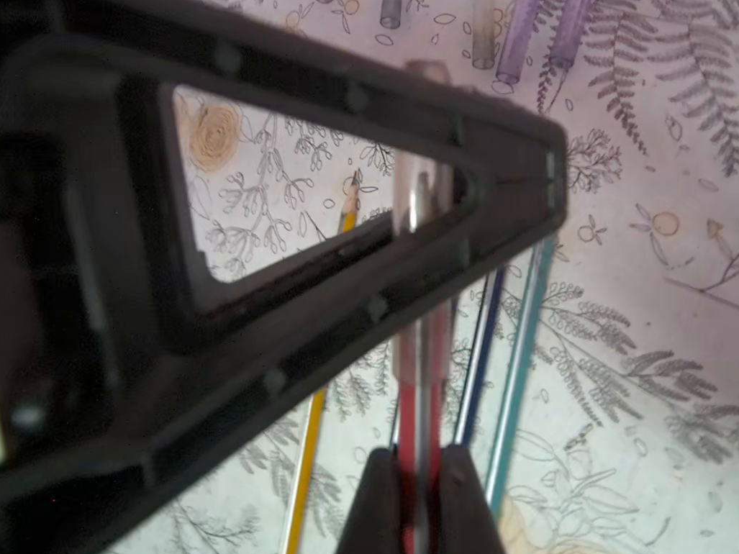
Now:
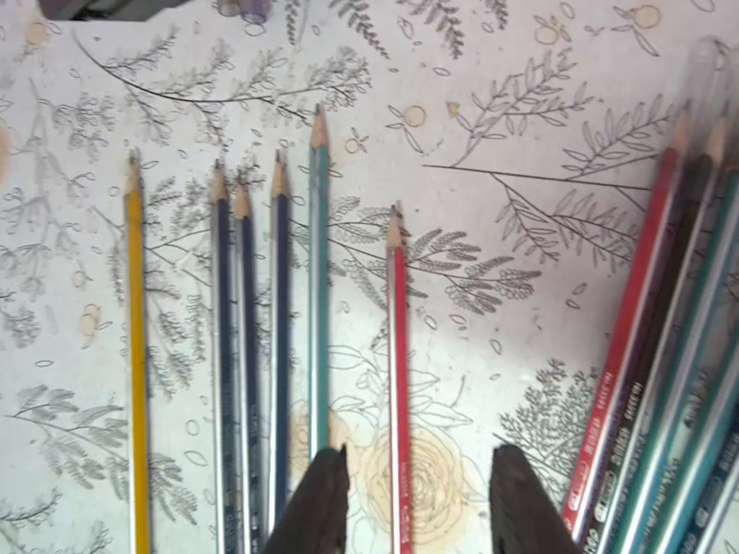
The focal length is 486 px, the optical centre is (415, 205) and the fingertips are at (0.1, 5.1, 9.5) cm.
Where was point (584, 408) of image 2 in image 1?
out of view
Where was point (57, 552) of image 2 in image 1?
[208, 518]
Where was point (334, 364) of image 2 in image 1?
[520, 449]
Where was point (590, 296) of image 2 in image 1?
out of view
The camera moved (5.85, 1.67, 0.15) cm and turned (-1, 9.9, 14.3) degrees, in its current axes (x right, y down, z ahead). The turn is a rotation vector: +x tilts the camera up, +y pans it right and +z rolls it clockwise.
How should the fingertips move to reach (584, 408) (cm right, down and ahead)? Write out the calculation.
Match in image 1: out of view, so can't triangulate
Depth ≈ 16.4 cm
Right of the camera ≈ 5.7 cm
Down from the camera ≈ 6.4 cm
From the fingertips = (right, down, depth) - fingertips = (5.7, 6.4, 16.4) - (0.1, 5.1, 9.5) = (5.6, 1.3, 6.9) cm
Would the fingertips close on that exact spot? no
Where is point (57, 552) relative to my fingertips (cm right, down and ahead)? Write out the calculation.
Match in image 1: (208, 518)
Lens distortion: small
Without the rotation = (208, 518) rotated by (1, -9.9, -14.3) degrees = (197, 585)
Disparity in x = 197 - 57 = 140 px
Pixels from centre = 197 - 415 = -218 px
Depth = (focal length × move right - pixels from centre × move ahead) / disparity = (486 × 5.85 - (-218) × 0.15) / 140 = (2843.1 - (-32.7)) / 140 = 2875.8 / 140 = 20.5 cm
Right of the camera ≈ -15.2 cm
Down from the camera ≈ 13.7 cm
From the fingertips = (right, down, depth) - fingertips = (-15.2, 13.7, 20.5) - (0.1, 5.1, 9.5) = (-15.3, 8.6, 11.0) cm
Would the fingertips close on that exact spot? no
